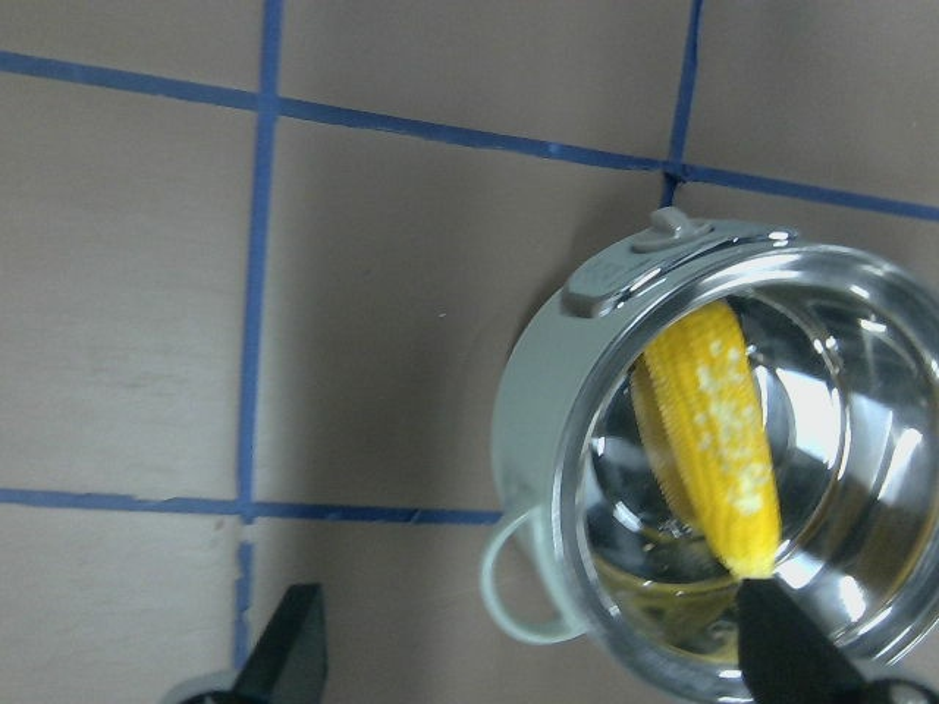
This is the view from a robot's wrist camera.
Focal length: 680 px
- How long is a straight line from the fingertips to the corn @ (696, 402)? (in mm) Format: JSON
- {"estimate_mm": 219}
